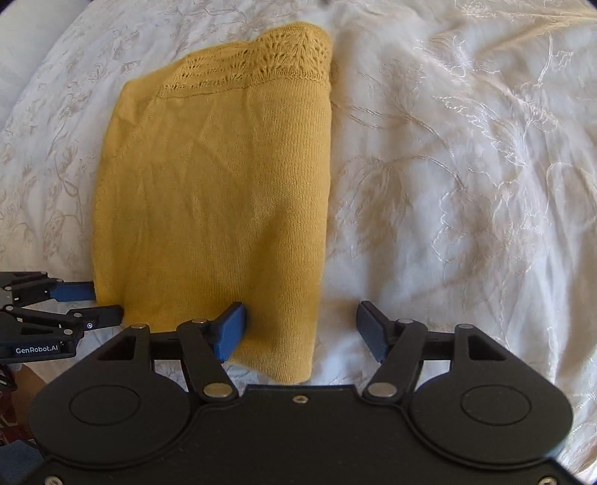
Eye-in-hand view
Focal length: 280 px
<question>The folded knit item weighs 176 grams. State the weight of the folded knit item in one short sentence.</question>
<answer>The folded knit item weighs 176 grams.</answer>
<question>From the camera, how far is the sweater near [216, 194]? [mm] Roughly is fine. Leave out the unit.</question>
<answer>149</answer>
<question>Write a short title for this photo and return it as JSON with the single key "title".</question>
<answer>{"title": "Folded Knit on an Embroidered Cover"}</answer>
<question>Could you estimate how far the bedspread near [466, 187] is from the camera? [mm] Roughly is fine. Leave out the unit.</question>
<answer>134</answer>
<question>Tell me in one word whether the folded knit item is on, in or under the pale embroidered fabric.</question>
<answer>On</answer>
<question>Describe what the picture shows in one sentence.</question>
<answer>A folded mustard-yellow knit item lies on a pale embroidered fabric, with black gripper fingers reaching in from the bottom and left edges.</answer>
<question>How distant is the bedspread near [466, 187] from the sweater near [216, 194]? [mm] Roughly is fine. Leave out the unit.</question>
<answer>142</answer>
